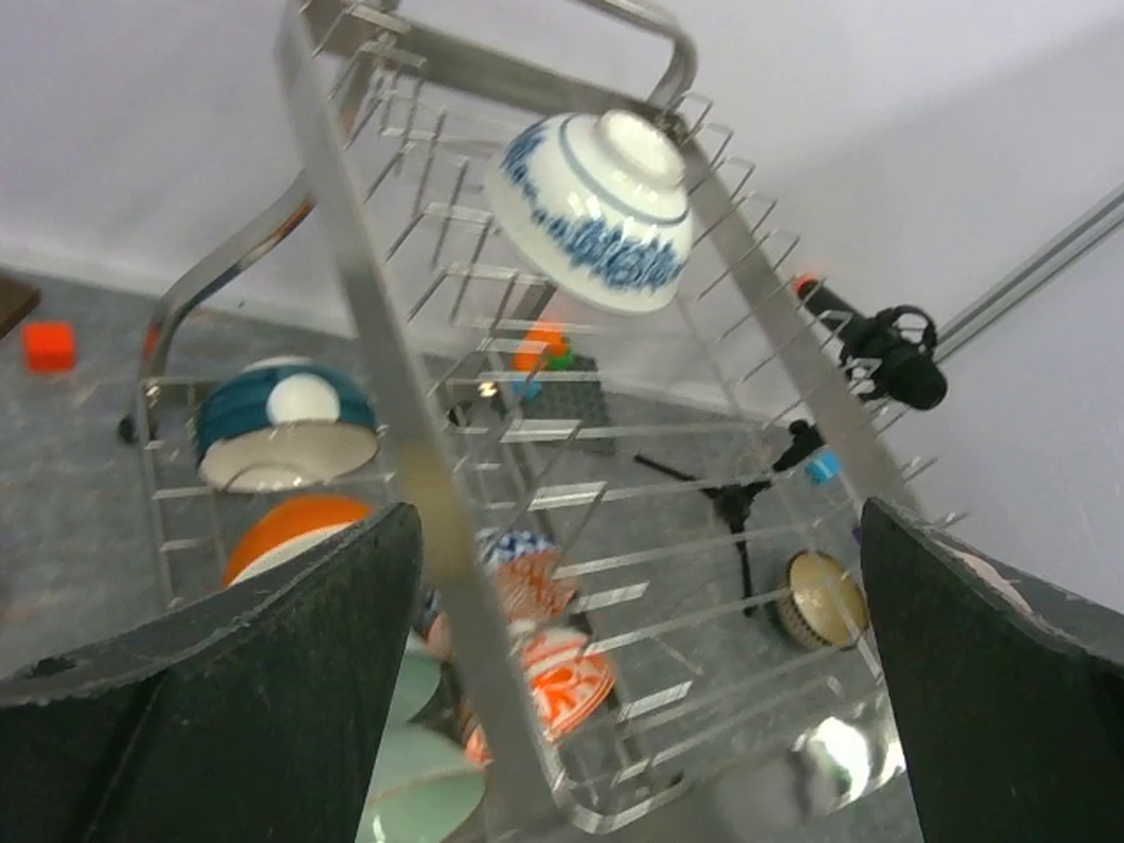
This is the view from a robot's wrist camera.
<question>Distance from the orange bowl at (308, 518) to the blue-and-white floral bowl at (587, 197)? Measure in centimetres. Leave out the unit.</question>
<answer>25.3</answer>
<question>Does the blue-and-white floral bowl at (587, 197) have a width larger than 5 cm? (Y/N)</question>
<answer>Y</answer>
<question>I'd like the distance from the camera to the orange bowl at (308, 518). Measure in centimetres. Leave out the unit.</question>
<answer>44.4</answer>
